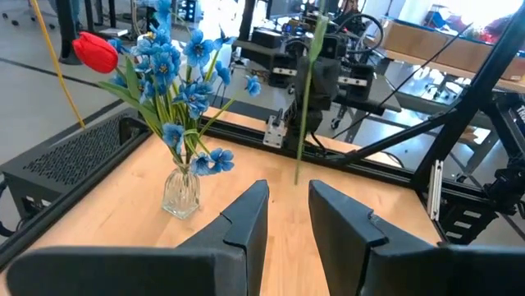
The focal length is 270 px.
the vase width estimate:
6.0cm
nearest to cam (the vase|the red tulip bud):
the red tulip bud
